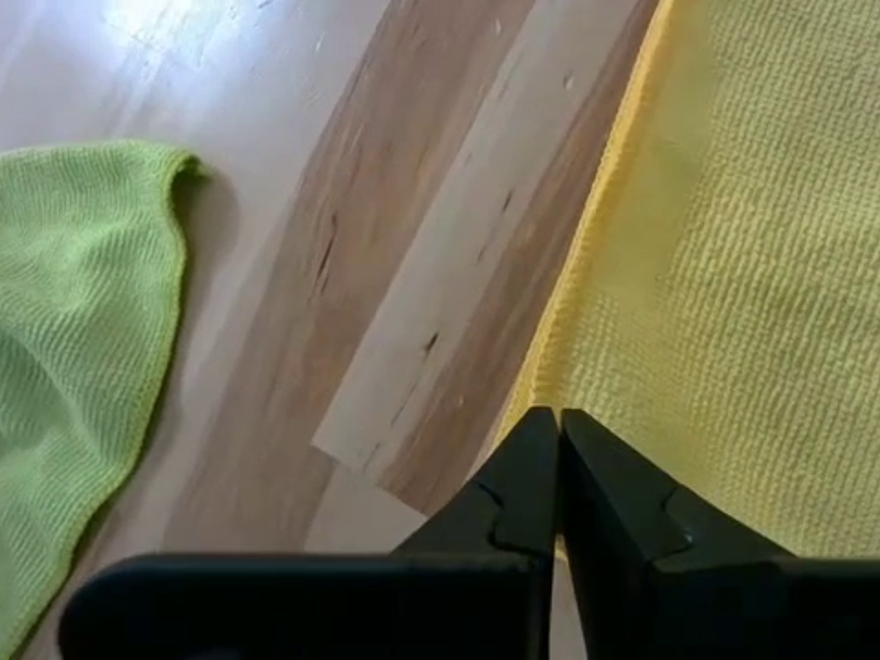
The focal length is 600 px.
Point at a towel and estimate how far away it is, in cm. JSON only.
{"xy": [54, 250], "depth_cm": 19.0}
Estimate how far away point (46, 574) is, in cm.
17.7
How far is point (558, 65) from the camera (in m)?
0.17
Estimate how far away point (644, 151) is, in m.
0.14
